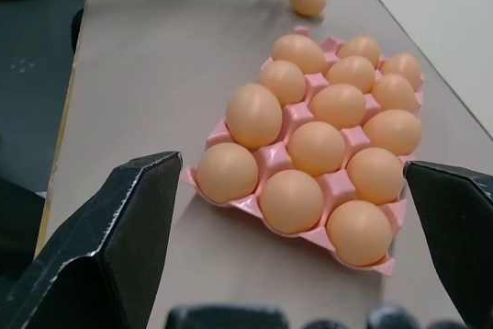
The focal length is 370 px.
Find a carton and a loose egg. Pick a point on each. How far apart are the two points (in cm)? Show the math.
Carton: at (387, 266), depth: about 21.4 cm
Loose egg: at (308, 1), depth: about 42.9 cm
Offset in the image plane: about 24.1 cm
Depth offset = 42.9 - 21.4 = 21.5 cm
Distance = sqrt(offset in the image plane^2 + depth offset^2) = sqrt(24.1^2 + 21.5^2) = 32.3 cm
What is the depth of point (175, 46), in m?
0.36
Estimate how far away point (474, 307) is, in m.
0.07
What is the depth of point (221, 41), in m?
0.39
